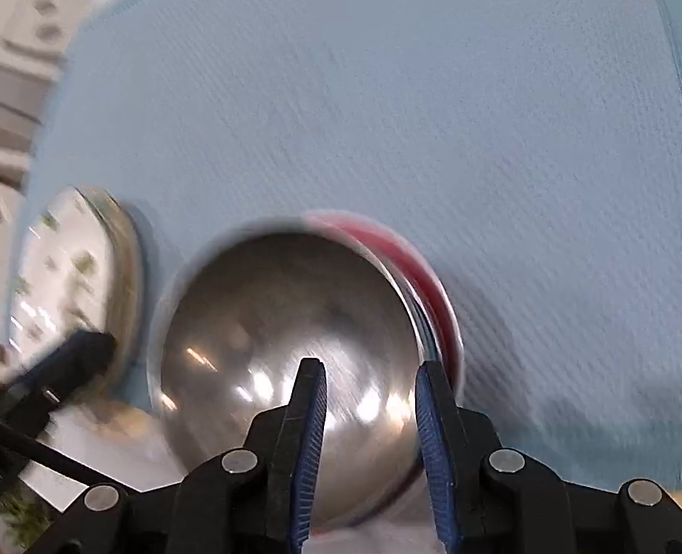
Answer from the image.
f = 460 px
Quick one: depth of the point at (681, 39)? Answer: ~0.177 m
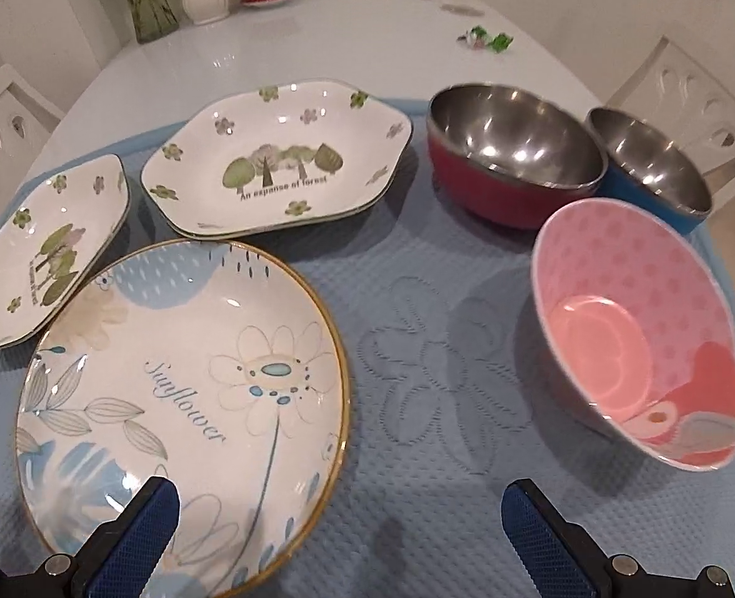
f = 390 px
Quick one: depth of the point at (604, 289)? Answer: ~0.205 m
